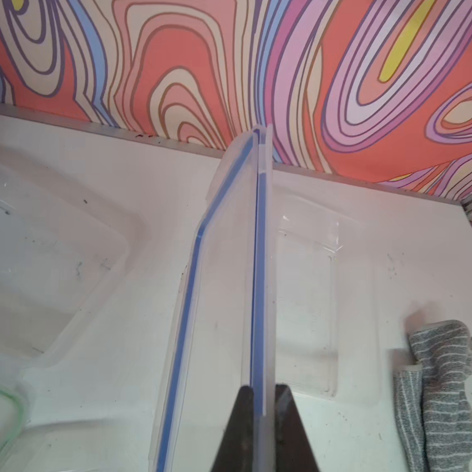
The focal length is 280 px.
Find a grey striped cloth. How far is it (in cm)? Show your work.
Position in the image: (438, 428)
Opposite edges: (396, 414), (470, 409)
Span in pixels = sqrt((470 - 396)^2 + (414 - 409)^2) = 74 px
Real span ≈ 10.0 cm
Distance = focal length * real span / span in pixels = 280 * 10.0 / 74 = 37.8 cm
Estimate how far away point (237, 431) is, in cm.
7.3
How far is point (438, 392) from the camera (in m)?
0.388
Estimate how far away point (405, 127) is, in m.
0.530
